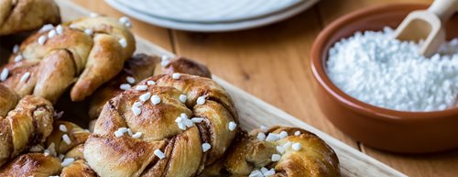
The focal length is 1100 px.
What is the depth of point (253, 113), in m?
0.759
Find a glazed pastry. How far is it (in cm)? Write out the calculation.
Pixel: (140, 73)
Edge pixels: (91, 99), (204, 65)
Apparent size = sqrt((204 - 91)^2 + (99 - 65)^2) = 118 px
Physical size: about 8.0 cm
Depth = focal length * physical size / apparent size = 1100 * 8.0 / 118 = 74.6 cm
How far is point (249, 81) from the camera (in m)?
0.868
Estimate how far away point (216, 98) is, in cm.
66.4
